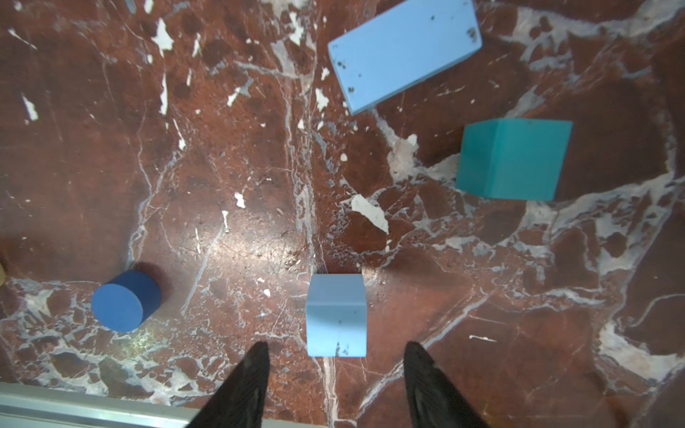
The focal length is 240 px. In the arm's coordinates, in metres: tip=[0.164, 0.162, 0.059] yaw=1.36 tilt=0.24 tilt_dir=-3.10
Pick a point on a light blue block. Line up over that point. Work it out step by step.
Light blue block: pixel (336, 295)
Where the gripper would land: (333, 315)
Gap right in the image ≈ 0.001 m
Gap up in the image ≈ 0.005 m
Image right, in the arm's axes = (cos(yaw), sin(yaw)) = (cos(1.36), sin(1.36)) = (0.209, 0.978)
Image up, in the arm's axes = (-sin(yaw), cos(yaw)) = (-0.978, 0.209)
Move = gap right × image right + gap up × image up = 0.001 × (0.209, 0.978) + 0.005 × (-0.978, 0.209) = (-0.005, 0.002) m
New position = tip + move = (0.164, 0.162) + (-0.005, 0.002) = (0.159, 0.164) m
Distance to move = √((-0.005)² + 0.002²) = 0.005 m
Lined up before the move (within 0.02 m)? 0.005 < 0.02, so yes
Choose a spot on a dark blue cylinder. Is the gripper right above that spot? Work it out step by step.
Dark blue cylinder: pixel (127, 299)
Where the gripper would land: (333, 315)
Gap right in the image ≈ -0.118 m
Gap up in the image ≈ -0.004 m
Image right, in the arm's axes = (cos(yaw), sin(yaw)) = (cos(1.36), sin(1.36)) = (0.209, 0.978)
Image up, in the arm's axes = (-sin(yaw), cos(yaw)) = (-0.978, 0.209)
Move = gap right × image right + gap up × image up = -0.118 × (0.209, 0.978) + (-0.004) × (-0.978, 0.209) = (-0.021, -0.116) m
New position = tip + move = (0.164, 0.162) + (-0.021, -0.116) = (0.143, 0.046) m
Distance to move = √((-0.021)² + (-0.116)²) = 0.118 m
Lined up (within 0.02 m)? 0.118 ≥ 0.02, so no
